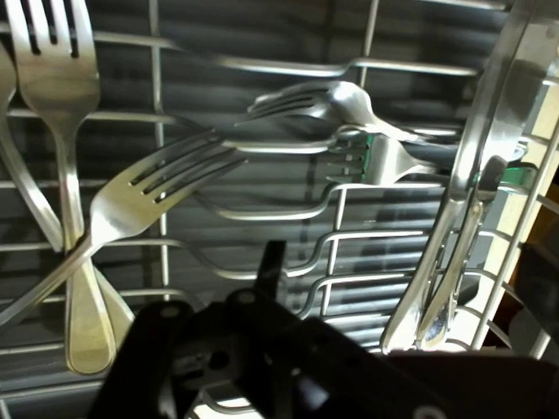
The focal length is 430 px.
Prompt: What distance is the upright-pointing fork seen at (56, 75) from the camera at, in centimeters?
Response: approximately 17.7 cm

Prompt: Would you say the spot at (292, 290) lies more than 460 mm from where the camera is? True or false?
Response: false

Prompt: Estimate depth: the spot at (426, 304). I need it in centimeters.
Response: approximately 27.3 cm

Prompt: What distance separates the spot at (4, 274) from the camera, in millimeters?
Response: approximately 221 mm

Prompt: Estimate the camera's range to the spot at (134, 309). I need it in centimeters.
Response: approximately 24.3 cm

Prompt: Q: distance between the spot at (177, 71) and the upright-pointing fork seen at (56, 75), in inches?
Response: approximately 1.8 in

